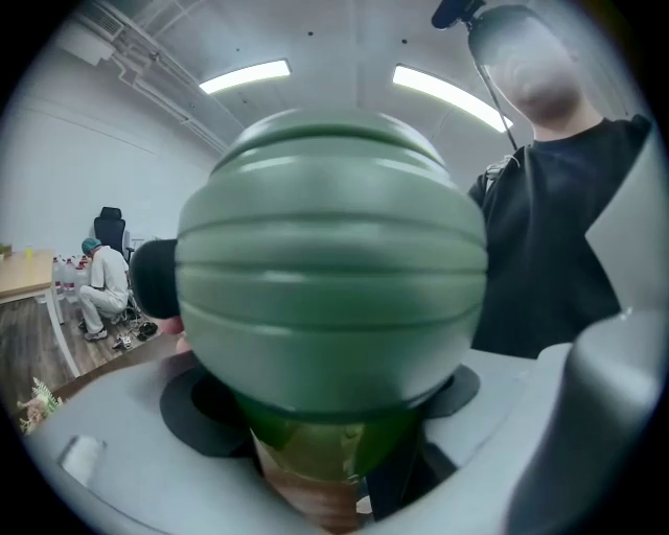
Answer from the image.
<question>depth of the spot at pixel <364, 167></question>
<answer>109 millimeters</answer>
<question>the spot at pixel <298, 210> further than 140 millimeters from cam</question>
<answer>no</answer>
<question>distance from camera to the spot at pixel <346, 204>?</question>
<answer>116 millimeters</answer>
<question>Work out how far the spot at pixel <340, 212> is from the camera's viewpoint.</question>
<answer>113 millimeters</answer>
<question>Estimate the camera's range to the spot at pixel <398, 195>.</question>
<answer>108 millimeters</answer>
